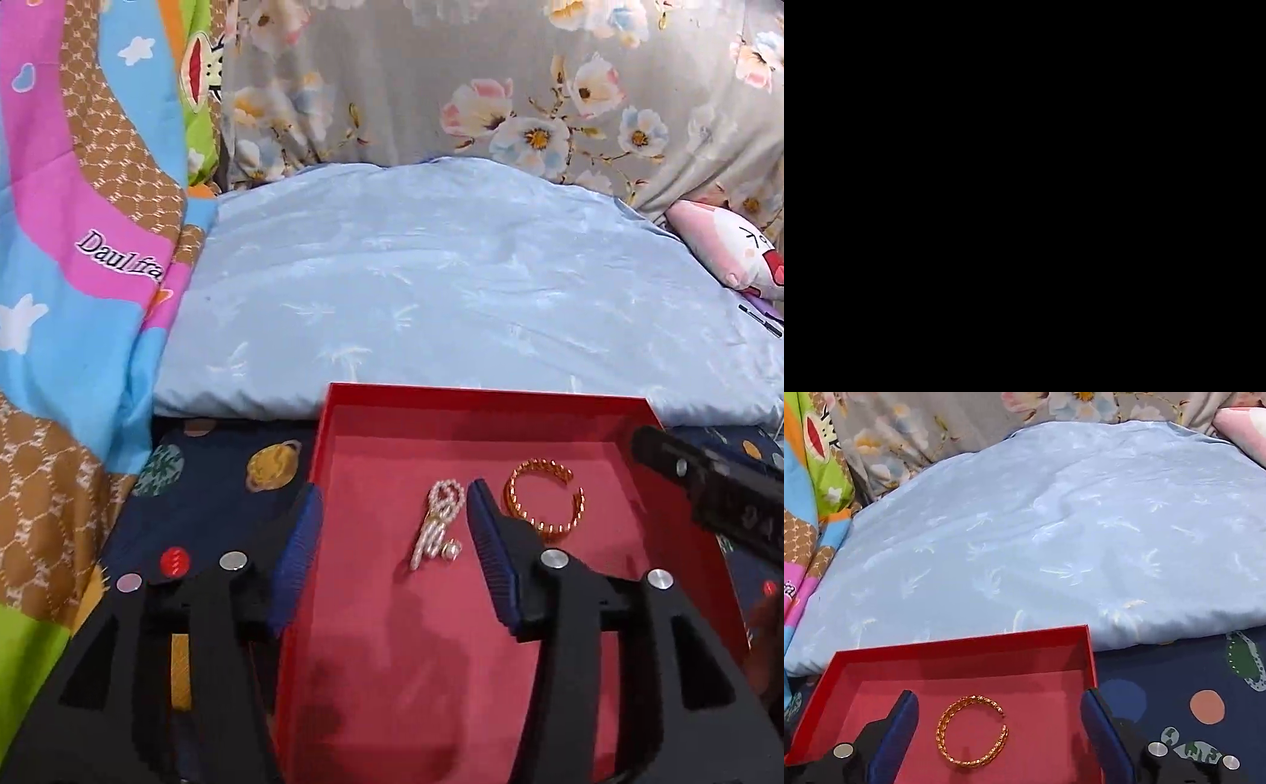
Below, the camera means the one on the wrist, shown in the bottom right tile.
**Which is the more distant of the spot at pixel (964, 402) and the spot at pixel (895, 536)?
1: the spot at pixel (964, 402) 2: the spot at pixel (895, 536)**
1

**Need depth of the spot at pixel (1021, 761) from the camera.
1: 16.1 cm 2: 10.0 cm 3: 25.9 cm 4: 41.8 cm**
1

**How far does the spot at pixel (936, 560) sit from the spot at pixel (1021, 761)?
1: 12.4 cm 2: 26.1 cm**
2

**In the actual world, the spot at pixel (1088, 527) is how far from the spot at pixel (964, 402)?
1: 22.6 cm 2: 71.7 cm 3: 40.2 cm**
2

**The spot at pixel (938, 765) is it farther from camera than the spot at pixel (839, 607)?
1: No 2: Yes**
1

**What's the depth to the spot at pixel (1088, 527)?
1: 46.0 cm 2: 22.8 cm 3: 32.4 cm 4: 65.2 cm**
3

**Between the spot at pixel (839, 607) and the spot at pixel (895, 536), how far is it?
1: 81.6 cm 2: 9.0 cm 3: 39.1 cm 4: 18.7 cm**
4

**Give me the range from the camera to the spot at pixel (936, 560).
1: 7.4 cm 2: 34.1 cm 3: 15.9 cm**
2

